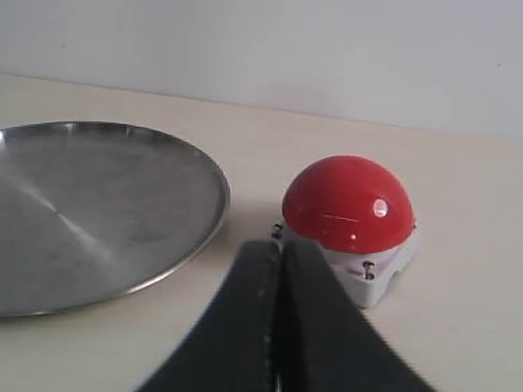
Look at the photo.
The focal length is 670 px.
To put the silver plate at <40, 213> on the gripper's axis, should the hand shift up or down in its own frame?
In the tool frame, the vertical direction toward the silver plate at <40, 213> is down.
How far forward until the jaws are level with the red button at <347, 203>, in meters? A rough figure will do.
Along the gripper's pointing direction, the red button at <347, 203> lies ahead of the fingertips by 0.28 m.
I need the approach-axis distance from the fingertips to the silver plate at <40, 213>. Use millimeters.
Counting only the direction the gripper points, the silver plate at <40, 213> is ahead of the jaw tips by 348 mm.
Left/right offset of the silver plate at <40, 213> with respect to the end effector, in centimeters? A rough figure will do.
The side offset from the fingertips to the silver plate at <40, 213> works out to 18 cm to the left.
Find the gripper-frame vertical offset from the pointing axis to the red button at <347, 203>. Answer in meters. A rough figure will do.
For the arm to point straight at the red button at <347, 203>, its up/down shift in the tool frame is 0.14 m down.
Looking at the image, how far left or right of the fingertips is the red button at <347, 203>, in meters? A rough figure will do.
In the left-right direction, the red button at <347, 203> is displaced from the claw by 0.05 m to the right.
